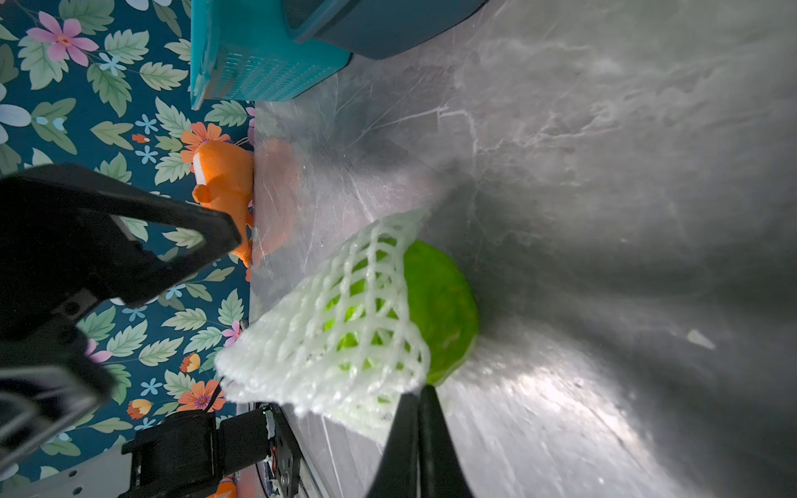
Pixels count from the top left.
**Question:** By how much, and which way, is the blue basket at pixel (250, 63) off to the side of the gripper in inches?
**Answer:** Left by 5.2 inches.

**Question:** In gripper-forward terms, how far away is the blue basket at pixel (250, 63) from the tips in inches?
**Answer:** About 7.7 inches.

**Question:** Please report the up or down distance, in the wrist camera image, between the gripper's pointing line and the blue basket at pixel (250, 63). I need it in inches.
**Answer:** Up by 4.3 inches.

